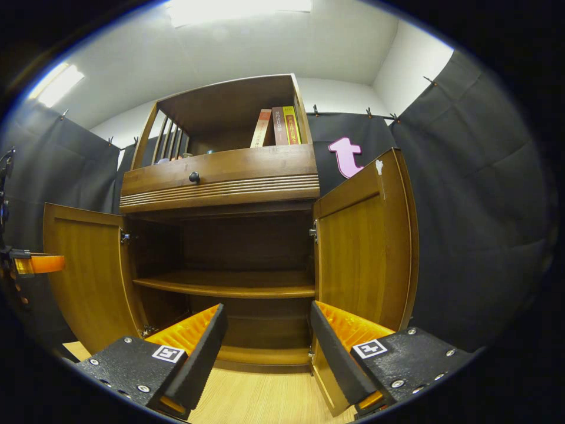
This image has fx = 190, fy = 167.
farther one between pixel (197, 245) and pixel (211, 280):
pixel (197, 245)
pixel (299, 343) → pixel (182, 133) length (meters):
1.235
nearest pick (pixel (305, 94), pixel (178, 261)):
pixel (178, 261)
